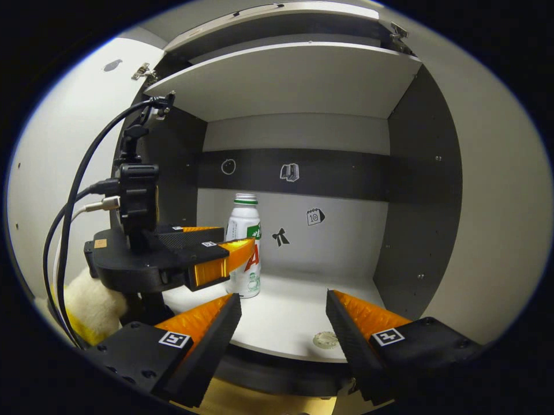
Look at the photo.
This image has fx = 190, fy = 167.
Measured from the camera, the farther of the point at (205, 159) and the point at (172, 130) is the point at (205, 159).
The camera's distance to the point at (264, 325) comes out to 20.9 cm.
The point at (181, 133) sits 38.2 cm from the camera.
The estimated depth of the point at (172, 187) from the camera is 38.7 cm.
